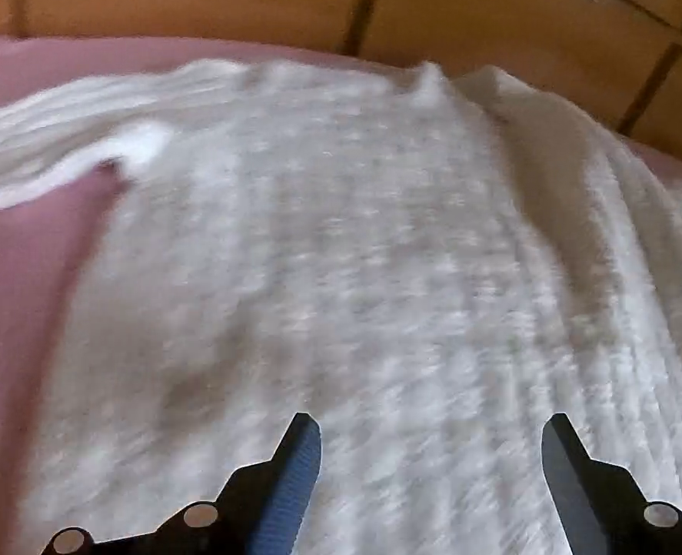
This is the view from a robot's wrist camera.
**Question:** is the white knit sweater near (x=404, y=286) nearer to camera compared to the spot at pixel (x=183, y=59)
Reply YES or NO.
**Answer:** YES

**Question:** Estimate the camera's range to the spot at pixel (x=136, y=109). I need it in millimeters. A rough figure will do.
**Answer:** 285 mm

**Question:** Estimate how far from the lens the spot at pixel (x=107, y=155) is. I need it in millimeters. A rough figure will do.
**Answer:** 245 mm

**Question:** Quick one: depth of the spot at pixel (x=434, y=233)? I need it in millimeters. A rough figure will do.
**Answer:** 238 mm

**Question:** Which is more close to camera, the spot at pixel (x=410, y=404) or the spot at pixel (x=373, y=232)?
**Answer:** The spot at pixel (x=410, y=404)

**Question:** How far from the spot at pixel (x=107, y=155) is the white knit sweater near (x=404, y=286)? I need it in millimeters. A rough figure will do.
**Answer:** 185 mm

